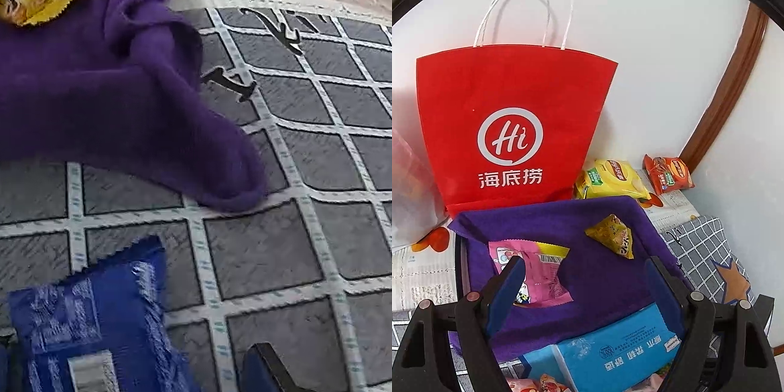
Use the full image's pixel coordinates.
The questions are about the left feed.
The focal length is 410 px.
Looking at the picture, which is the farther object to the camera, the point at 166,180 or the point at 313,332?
the point at 166,180

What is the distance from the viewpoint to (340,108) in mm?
201

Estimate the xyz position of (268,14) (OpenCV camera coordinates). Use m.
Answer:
(0.048, -0.113, 0.239)

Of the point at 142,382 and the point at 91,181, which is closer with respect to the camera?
the point at 142,382

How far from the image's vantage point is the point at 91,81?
0.137 meters

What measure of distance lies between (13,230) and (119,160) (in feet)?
0.160

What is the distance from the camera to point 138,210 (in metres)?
0.150

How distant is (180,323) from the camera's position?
12.6 centimetres

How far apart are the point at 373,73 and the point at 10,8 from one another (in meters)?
0.213

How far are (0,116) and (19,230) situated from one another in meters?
0.043

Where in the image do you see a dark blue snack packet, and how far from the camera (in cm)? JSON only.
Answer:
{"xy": [105, 356], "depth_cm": 10.5}

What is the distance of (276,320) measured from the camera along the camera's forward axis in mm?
130

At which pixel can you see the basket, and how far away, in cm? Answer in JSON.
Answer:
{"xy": [52, 81], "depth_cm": 13.5}

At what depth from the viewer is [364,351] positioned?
0.126 meters

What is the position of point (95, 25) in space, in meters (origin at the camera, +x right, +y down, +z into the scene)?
(-0.051, -0.094, 0.206)

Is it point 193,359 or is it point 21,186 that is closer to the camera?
point 193,359

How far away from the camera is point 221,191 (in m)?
0.154

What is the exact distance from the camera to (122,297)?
0.114 meters

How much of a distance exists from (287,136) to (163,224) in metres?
0.071
